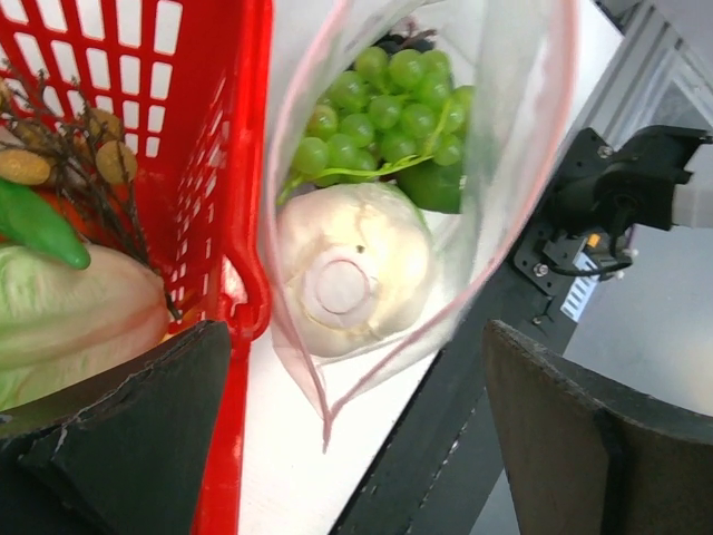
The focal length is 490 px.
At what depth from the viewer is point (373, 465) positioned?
0.456 m

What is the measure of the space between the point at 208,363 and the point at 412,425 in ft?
1.228

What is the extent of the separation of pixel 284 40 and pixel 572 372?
0.429m

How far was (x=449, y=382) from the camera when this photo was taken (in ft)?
1.589

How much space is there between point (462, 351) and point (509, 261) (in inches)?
4.35

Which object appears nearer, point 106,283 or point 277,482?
point 106,283

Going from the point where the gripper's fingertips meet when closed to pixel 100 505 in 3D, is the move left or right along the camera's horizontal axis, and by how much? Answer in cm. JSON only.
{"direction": "left", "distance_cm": 3.9}

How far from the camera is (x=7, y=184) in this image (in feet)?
0.766

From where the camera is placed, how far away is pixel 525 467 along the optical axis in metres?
0.109

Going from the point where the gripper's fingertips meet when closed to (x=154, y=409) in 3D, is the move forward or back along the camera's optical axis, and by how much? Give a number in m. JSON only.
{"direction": "back", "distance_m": 0.053}

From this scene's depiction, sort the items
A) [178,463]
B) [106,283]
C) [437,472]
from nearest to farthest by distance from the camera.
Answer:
1. [178,463]
2. [106,283]
3. [437,472]

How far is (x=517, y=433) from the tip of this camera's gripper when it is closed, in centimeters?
5.7

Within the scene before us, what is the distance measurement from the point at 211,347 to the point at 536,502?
89mm

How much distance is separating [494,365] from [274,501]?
347 mm

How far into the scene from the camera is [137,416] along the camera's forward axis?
0.291ft

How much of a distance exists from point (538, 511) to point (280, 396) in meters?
0.341

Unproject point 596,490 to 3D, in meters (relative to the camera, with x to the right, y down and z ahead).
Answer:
(0.039, 0.036, 0.077)

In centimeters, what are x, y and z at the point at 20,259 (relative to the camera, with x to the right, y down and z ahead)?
(-15.9, -0.4, 22.4)

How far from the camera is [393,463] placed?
0.460m

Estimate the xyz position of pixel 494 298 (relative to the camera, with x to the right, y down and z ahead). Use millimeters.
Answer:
(145, 33, 508)

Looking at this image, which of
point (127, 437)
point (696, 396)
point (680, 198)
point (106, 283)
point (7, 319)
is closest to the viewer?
point (127, 437)

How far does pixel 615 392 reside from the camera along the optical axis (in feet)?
0.287

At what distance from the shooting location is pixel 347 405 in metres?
0.441

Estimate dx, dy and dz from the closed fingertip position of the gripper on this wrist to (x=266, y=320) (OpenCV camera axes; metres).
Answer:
(-0.031, -0.001, 0.028)

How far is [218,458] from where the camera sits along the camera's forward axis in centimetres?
17.0

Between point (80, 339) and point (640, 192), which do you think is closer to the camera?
point (80, 339)

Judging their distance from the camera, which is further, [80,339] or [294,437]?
[294,437]
